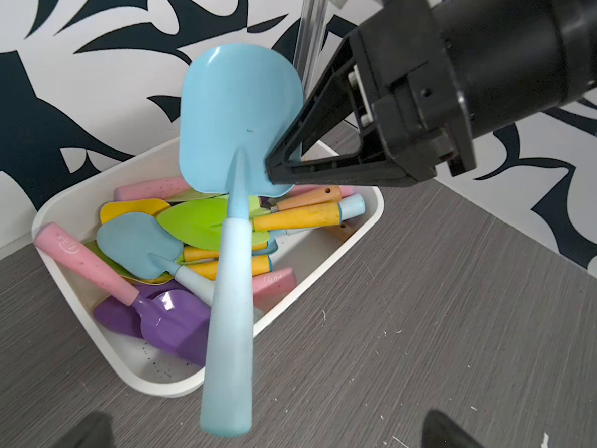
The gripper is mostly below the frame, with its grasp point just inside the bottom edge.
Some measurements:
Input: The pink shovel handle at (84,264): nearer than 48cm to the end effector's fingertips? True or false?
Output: true
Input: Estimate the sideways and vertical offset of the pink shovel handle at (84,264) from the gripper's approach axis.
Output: 16.4cm to the left, 7.3cm down
